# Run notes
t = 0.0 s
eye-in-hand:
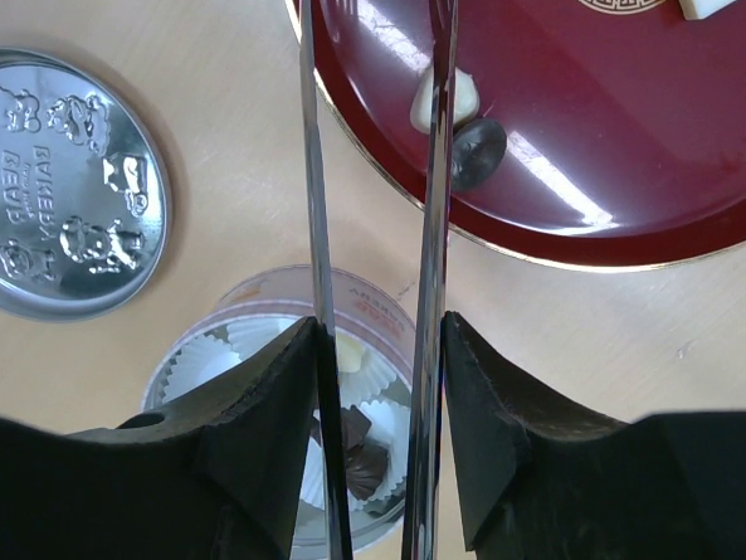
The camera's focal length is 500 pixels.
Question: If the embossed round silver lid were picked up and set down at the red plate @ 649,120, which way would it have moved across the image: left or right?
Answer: Right

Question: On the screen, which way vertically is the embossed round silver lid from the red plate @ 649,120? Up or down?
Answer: Down

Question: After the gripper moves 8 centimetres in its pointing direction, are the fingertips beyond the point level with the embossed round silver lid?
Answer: No

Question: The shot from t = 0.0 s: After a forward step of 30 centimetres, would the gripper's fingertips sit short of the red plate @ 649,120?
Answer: No

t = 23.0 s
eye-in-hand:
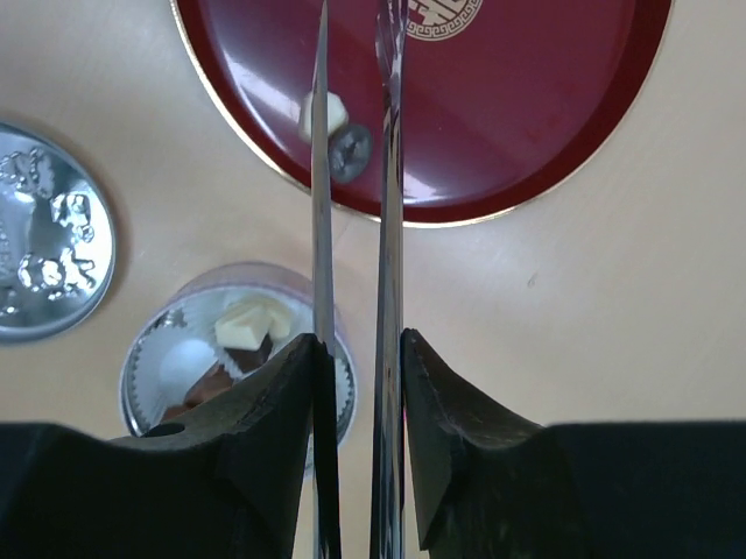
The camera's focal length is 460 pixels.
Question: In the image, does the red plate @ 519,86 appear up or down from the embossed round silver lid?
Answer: Up

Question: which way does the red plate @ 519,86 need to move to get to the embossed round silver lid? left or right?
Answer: Left

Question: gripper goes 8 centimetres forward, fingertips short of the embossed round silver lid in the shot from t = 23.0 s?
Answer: Yes

